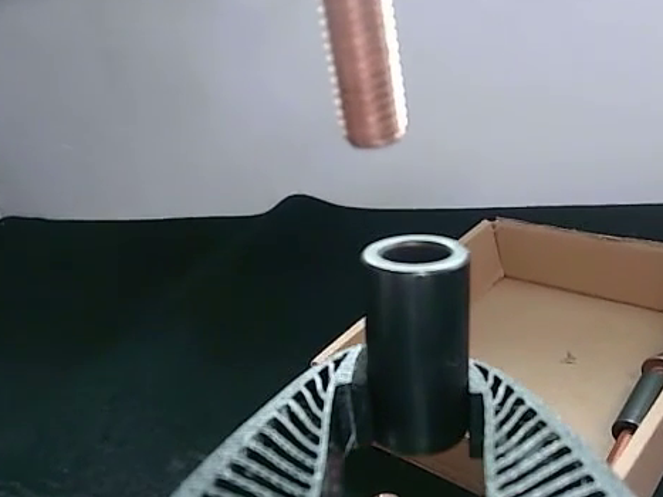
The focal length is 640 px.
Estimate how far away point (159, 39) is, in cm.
52.4
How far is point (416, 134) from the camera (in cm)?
50.5
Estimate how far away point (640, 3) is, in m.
0.408
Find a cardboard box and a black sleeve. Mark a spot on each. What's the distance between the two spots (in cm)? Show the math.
Cardboard box: at (608, 304), depth ≈ 37.0 cm
Black sleeve: at (415, 347), depth ≈ 11.7 cm
Difference across the image ≈ 10.6 cm
Depth difference = 37.0 − 11.7 = 25.3 cm
Distance = √(difference across the image² + depth difference²) = √(10.6² + 25.3²) = 27.4 cm
